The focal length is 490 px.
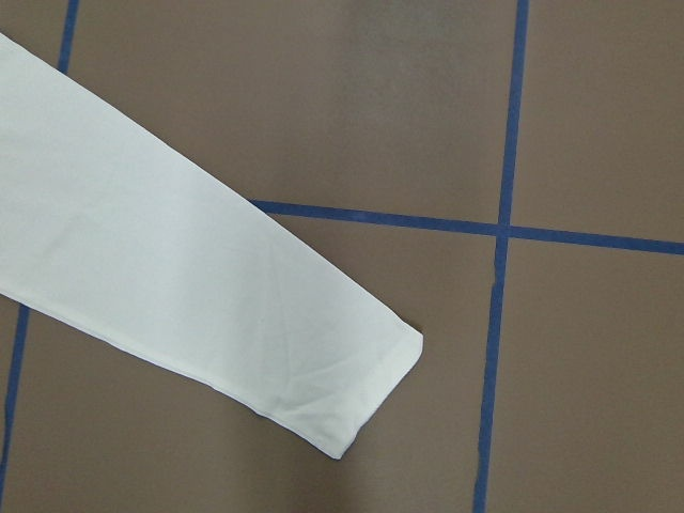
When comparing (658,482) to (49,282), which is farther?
(49,282)

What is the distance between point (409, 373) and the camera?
405 millimetres

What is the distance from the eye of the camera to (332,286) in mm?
413

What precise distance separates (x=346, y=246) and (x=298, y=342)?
0.294ft

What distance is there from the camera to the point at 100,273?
425mm

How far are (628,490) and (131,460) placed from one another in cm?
40.3

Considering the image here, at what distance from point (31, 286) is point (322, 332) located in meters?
0.256

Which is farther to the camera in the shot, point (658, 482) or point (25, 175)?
point (25, 175)

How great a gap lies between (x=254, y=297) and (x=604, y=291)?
28.7 centimetres

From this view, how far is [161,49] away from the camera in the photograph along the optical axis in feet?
1.443

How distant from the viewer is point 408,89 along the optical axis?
0.424 m

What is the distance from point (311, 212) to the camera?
42.0 cm

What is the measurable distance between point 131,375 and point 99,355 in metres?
0.033

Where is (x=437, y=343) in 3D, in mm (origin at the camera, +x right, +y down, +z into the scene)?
(77, 73, 405)

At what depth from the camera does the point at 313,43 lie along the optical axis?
432 millimetres

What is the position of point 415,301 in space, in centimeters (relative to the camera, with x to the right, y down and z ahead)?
(5.9, 3.9, 40.9)

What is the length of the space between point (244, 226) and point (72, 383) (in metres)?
0.198

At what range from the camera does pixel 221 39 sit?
1.435ft

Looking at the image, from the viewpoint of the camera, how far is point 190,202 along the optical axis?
426 millimetres

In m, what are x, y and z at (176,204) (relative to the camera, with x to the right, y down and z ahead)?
(-0.143, -0.043, 0.426)
